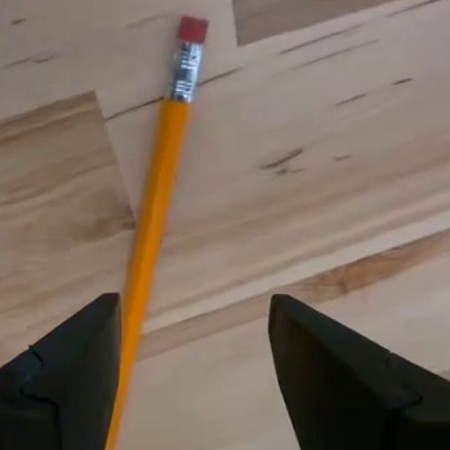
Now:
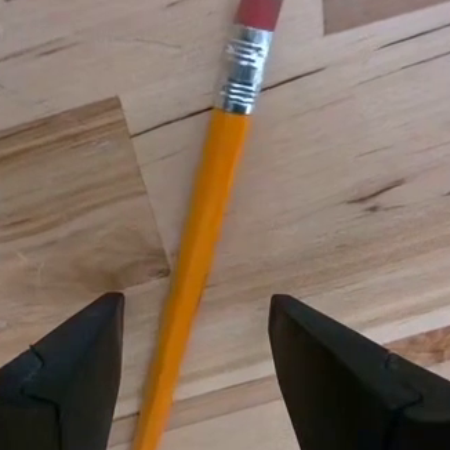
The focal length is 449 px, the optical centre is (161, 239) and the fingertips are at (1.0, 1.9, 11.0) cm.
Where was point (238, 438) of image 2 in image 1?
[197, 364]
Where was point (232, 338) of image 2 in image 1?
[187, 278]
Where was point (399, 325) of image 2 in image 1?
[312, 263]
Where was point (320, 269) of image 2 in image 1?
[248, 220]
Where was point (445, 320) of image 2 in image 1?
[345, 259]
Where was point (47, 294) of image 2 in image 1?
[42, 246]
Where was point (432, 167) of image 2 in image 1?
[323, 139]
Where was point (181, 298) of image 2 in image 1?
[145, 248]
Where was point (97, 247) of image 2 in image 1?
[80, 206]
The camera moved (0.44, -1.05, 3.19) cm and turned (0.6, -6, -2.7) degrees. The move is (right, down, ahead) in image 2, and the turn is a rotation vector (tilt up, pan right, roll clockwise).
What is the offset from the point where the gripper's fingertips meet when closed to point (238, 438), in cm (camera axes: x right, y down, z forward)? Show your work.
Same point in image 1: (197, 364)
Lens distortion: small
Without the rotation = (197, 364) rotated by (-0.6, 6, 2.7) degrees = (239, 373)
Disparity in y = 373 - 438 = -65 px
Pixels from centre = 373 - 239 = 134 px
Depth = (focal length * move down - pixels from centre * move ahead) / disparity = (449 * (-1.05) - 134 * 3.19) / (-65) = (-471.45 - 427.46) / (-65) = -898.91 / (-65) = 13.8 cm
Right of the camera = (x - centre x) * depth / focal length = (238 - 161) * 13.8 / 449 = 2.4 cm
Down from the camera = (y - centre y) * depth / focal length = (438 - 239) * 13.8 / 449 = 6.1 cm
From the fingertips = (right, down, depth) - fingertips = (2.4, 6.1, 13.8) - (1.0, 1.9, 11.0) = (1.4, 4.2, 2.8) cm
Is that point where the fingertips would close? no
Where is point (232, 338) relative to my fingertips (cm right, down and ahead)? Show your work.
Same point in image 1: (187, 278)
Lens distortion: small
Without the rotation = (187, 278) rotated by (-0.6, 6, 2.7) degrees = (233, 286)
Disparity in y = 286 - 338 = -52 px
Pixels from centre = 286 - 239 = 47 px
Depth = (focal length * move down - pixels from centre * move ahead) / disparity = (449 * (-1.05) - 47 * 3.19) / (-52) = (-471.45 - 149.93) / (-52) = -621.38 / (-52) = 11.9 cm
Right of the camera = (x - centre x) * depth / focal length = (232 - 161) * 11.9 / 449 = 1.9 cm
Down from the camera = (y - centre y) * depth / focal length = (338 - 239) * 11.9 / 449 = 2.6 cm
From the fingertips = (right, down, depth) - fingertips = (1.9, 2.6, 11.9) - (1.0, 1.9, 11.0) = (0.9, 0.7, 0.9) cm
Is that point where the fingertips would close? maybe
